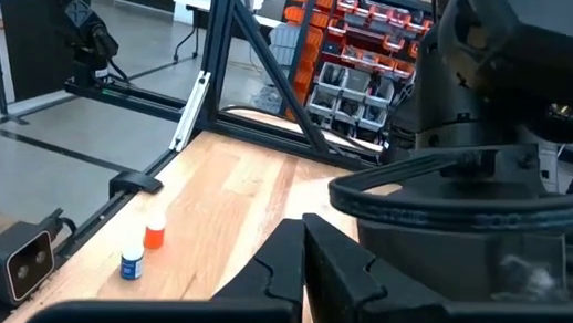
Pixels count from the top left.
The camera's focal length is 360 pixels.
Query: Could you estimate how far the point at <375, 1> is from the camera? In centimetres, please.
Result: The point at <375, 1> sits about 207.0cm away.
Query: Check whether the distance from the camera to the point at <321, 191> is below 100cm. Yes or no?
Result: yes
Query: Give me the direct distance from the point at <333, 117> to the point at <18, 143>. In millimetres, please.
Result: Looks like 1867mm.
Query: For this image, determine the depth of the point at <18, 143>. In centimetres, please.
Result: It's about 197.1cm away.
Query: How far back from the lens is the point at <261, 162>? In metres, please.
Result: Looks like 0.611m.
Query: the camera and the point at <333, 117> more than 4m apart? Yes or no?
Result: no
